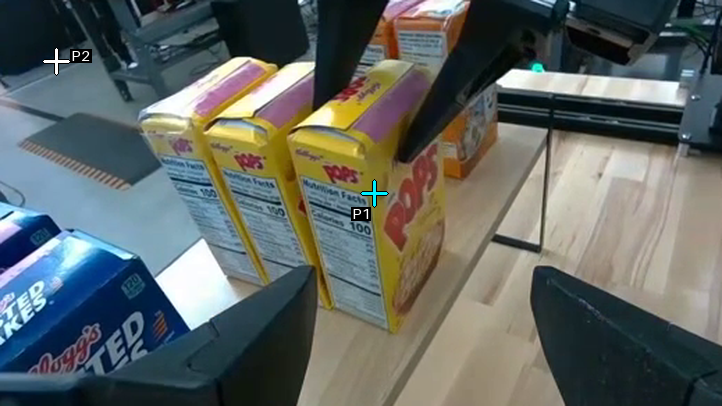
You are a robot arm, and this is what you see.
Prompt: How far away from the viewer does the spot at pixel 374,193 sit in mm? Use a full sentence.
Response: From the viewpoint of this photo, the spot at pixel 374,193 is 193 millimeters away.

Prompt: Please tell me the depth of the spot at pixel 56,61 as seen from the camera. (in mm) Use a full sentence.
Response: Measured from the camera, the spot at pixel 56,61 is 4312 millimeters away.

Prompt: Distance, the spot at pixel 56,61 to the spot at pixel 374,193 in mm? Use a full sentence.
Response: As the crow flies, the spot at pixel 56,61 to the spot at pixel 374,193 is 5149 millimeters.

